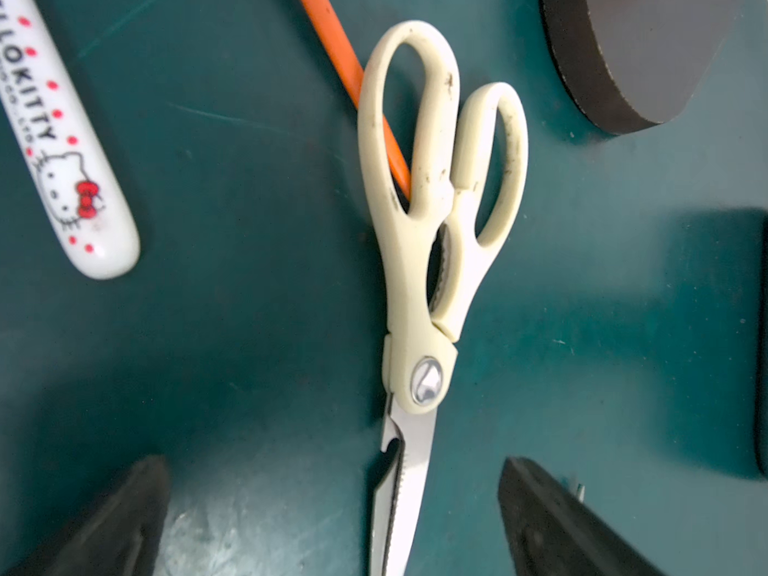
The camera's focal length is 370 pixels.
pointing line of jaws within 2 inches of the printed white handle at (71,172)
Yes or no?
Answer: no
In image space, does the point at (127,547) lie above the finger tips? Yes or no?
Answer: no
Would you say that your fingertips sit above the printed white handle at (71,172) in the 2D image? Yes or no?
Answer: no
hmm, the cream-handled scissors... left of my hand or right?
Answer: right
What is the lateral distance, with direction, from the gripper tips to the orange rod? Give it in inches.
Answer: right: 0.1 inches
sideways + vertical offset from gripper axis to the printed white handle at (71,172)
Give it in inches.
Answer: left: 2.2 inches, up: 2.8 inches
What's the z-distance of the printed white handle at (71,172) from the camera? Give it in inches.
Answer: 3.1 inches
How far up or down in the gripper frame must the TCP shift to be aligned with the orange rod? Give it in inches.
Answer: up: 3.6 inches
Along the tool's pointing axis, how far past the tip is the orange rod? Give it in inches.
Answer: 2.8 inches
